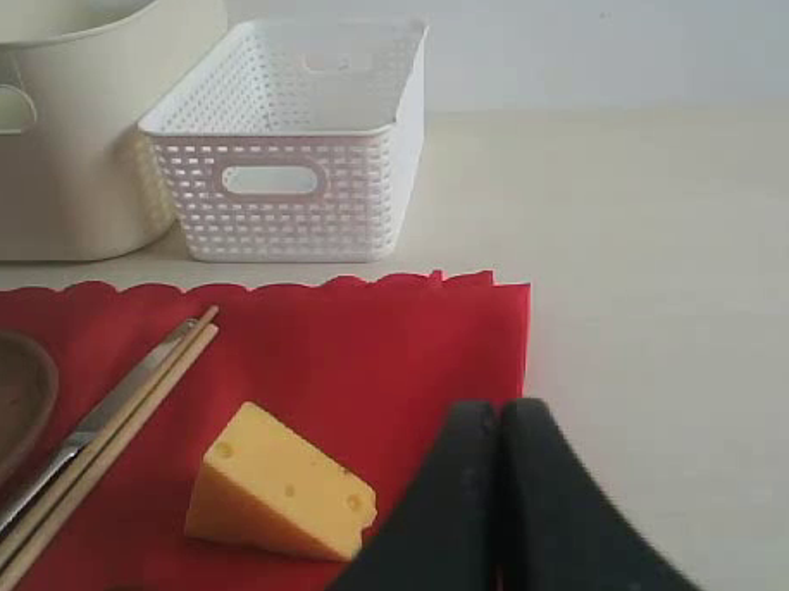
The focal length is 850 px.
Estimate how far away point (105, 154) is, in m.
0.49
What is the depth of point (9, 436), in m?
0.38
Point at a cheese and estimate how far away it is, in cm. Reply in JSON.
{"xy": [279, 483], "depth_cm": 32.7}
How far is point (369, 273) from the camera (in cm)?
50.7
